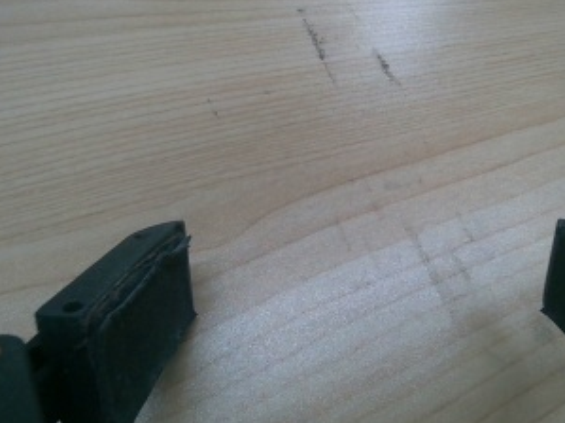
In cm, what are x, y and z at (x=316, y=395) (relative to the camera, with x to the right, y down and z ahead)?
(0.8, 4.3, 9.4)

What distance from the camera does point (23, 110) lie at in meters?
0.132

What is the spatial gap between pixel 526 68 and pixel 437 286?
101 millimetres

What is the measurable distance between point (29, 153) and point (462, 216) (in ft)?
0.418

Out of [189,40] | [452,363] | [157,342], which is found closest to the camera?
[157,342]

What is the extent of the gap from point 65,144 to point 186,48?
5.3cm

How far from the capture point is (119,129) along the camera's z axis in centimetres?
13.0

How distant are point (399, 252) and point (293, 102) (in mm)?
61

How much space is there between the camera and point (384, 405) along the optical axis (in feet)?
0.306

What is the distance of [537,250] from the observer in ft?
0.369

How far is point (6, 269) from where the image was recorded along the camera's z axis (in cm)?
10.8

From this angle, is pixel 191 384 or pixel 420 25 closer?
pixel 191 384

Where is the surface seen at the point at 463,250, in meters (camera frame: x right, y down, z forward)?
(0.052, 0.011, 0.112)

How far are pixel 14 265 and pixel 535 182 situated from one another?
0.494 feet

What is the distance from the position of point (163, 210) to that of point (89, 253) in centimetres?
2.1

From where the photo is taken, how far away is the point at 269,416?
9.2cm

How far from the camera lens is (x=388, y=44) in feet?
0.501

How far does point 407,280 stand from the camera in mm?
108

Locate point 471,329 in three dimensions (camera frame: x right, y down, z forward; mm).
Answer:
(49, 31, 101)

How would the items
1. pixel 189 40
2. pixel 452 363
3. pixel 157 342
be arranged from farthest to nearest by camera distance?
pixel 189 40 → pixel 452 363 → pixel 157 342

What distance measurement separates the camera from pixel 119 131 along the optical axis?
0.129 m

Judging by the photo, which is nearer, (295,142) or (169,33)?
(295,142)

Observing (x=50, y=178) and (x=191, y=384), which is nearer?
(x=191, y=384)
